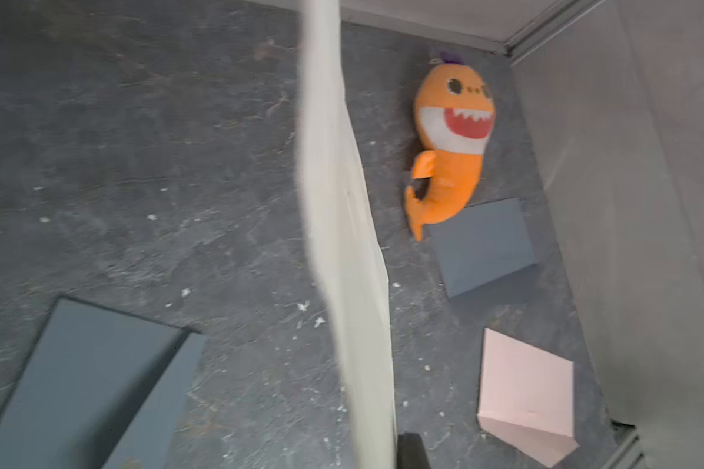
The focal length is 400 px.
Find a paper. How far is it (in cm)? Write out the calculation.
Location: (525, 408)
Edge pixels: (525, 453), (534, 347)
Apparent size = √((534 − 525)² + (453 − 347)²) = 106 px
Actual size ≈ 14.8 cm
Depth = focal length × actual size ÷ apparent size = 400 × 14.8 ÷ 106 = 55.8 cm
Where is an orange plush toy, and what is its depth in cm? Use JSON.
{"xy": [455, 111], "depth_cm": 51.1}
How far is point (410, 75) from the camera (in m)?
0.595
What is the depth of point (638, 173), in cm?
69.6
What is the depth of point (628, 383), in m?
0.760
